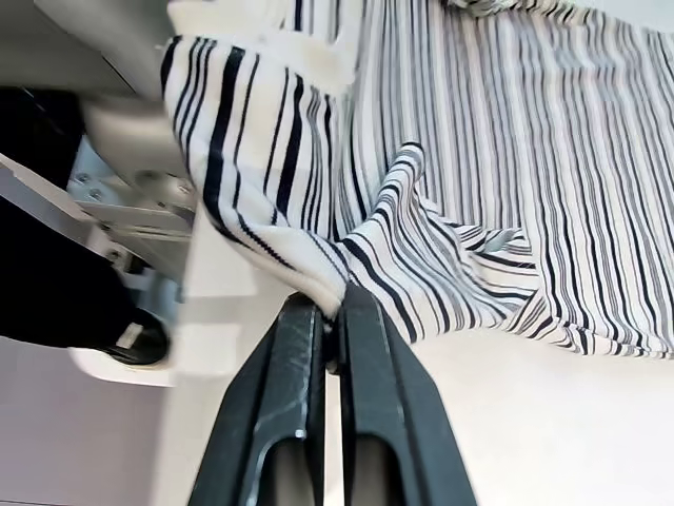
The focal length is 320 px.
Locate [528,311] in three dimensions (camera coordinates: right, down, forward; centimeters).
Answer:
(11.4, 2.3, 19.0)

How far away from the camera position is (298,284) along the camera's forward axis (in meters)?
0.08

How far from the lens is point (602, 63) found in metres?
0.27

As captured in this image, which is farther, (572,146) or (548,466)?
(572,146)

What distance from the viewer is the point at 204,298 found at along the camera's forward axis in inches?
7.15

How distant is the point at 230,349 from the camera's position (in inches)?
7.00

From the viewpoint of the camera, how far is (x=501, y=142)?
0.752ft

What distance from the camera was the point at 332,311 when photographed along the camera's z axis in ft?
0.26

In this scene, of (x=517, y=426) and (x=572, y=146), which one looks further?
(x=572, y=146)

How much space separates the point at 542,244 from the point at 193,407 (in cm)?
23.7

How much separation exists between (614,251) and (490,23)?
21.2 cm

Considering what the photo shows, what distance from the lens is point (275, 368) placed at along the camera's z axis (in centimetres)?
6.3

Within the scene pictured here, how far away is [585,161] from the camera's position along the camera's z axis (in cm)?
24.6

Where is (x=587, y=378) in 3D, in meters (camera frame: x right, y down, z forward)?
(0.156, 0.066, 0.198)

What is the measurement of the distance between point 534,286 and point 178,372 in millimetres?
215

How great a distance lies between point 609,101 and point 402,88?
0.19 metres

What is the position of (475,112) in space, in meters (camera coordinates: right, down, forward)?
(0.104, -0.118, 0.238)

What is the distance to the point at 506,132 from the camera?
0.766ft

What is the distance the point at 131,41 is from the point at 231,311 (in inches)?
5.44
